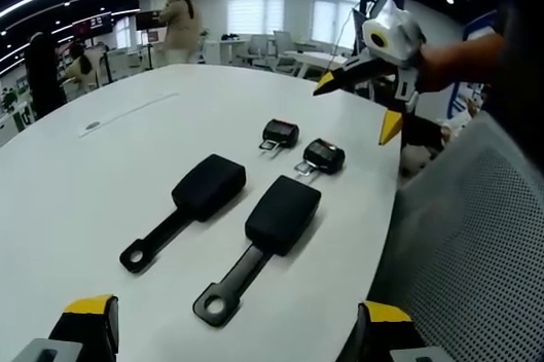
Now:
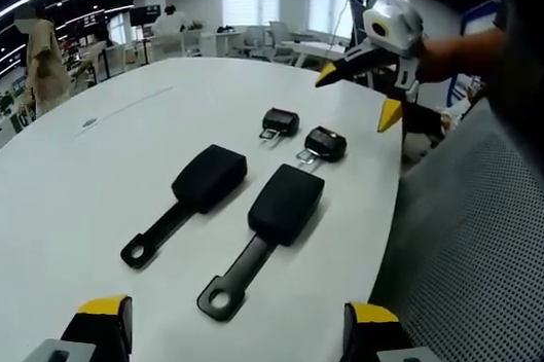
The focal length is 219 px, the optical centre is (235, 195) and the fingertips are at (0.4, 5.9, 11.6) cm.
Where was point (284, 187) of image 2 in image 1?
[281, 198]
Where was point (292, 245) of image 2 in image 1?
[288, 255]
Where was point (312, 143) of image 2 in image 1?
[310, 155]
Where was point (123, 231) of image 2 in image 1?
[123, 236]
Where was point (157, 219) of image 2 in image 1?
[157, 225]
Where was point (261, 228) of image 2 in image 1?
[258, 238]
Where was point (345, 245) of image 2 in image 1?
[339, 255]
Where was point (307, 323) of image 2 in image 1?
[301, 330]
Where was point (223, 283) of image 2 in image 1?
[219, 290]
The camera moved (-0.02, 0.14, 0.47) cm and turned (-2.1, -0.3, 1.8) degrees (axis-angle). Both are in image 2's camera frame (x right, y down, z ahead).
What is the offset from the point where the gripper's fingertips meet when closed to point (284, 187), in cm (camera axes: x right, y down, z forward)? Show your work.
In image 1: (281, 198)
Lens distortion: small
Corrected for the turn = (281, 198) rotated by (2.1, 0.3, -1.8) degrees = (282, 189)
Shift in x = 282 - 284 = -2 px, too small to triangulate
Depth by eye ≈ 19.8 cm
Right of the camera = (x - centre x) * depth / focal length = (284 - 235) * 19.8 / 219 = 4.4 cm
Down from the camera = (y - centre y) * depth / focal length = (187 - 195) * 19.8 / 219 = -0.7 cm
Offset = (right, down, depth) - fingertips = (4.4, -0.7, 19.8) - (0.4, 5.9, 11.6) = (4.0, -6.6, 8.2) cm
Between the fingers? no
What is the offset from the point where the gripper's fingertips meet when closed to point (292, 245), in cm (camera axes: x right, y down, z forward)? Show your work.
In image 1: (288, 255)
Lens distortion: small
Corrected for the turn = (288, 255) rotated by (2.1, 0.3, -1.8) degrees = (290, 245)
Shift in x = 290 - 292 = -2 px, too small to triangulate
Depth by eye ≈ 18.9 cm
Right of the camera ≈ 5.1 cm
Down from the camera ≈ 4.5 cm
Offset = (right, down, depth) - fingertips = (5.1, 4.5, 18.9) - (0.4, 5.9, 11.6) = (4.7, -1.4, 7.3) cm
Between the fingers? no
